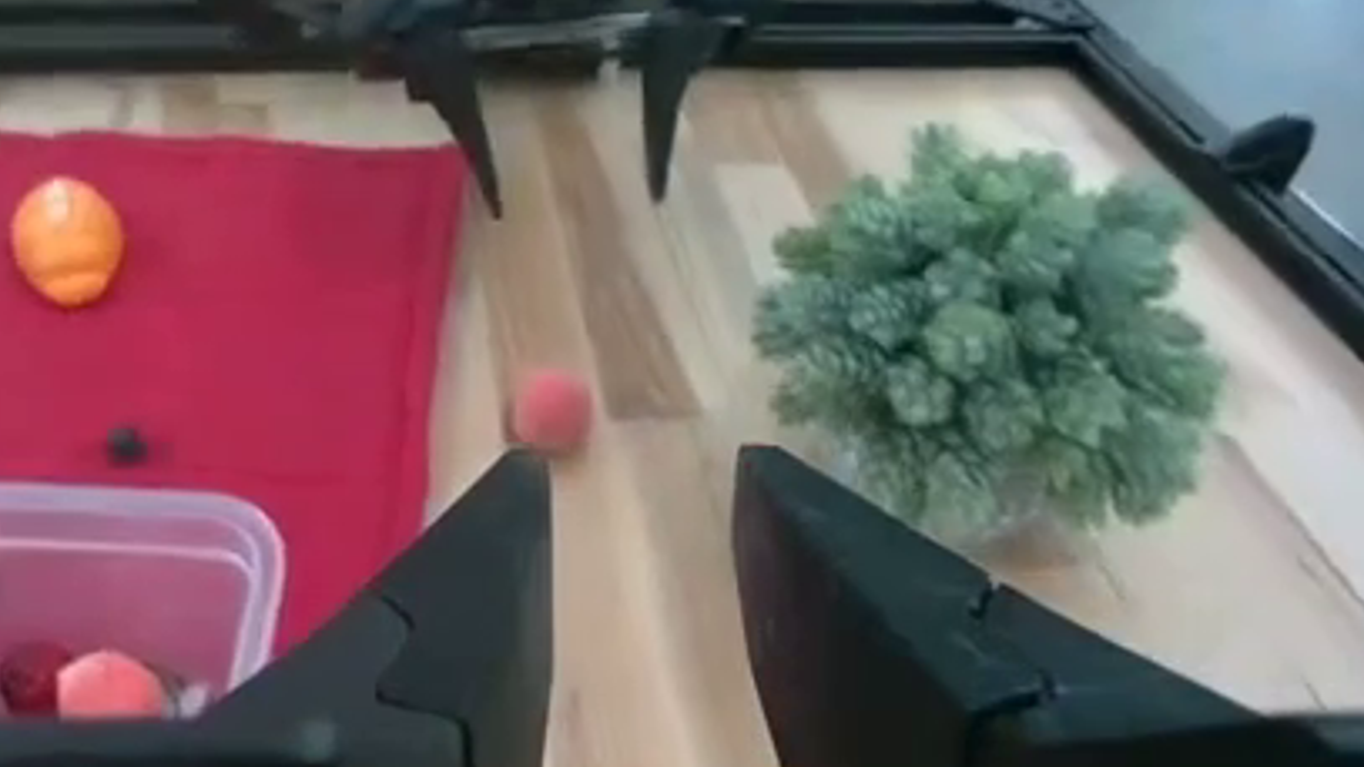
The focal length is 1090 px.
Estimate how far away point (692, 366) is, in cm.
46.5
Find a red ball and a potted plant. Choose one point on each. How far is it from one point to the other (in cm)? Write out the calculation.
Red ball: at (554, 406), depth ~ 41.4 cm
Potted plant: at (1000, 376), depth ~ 31.0 cm
Offset across the image ~ 12.8 cm
Depth offset = 41.4 - 31.0 = 10.4 cm
Distance = sqrt(offset across the image**2 + depth offset**2) = sqrt(12.8**2 + 10.4**2) = 16.5 cm
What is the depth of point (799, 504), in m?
0.089
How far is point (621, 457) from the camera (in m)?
0.424
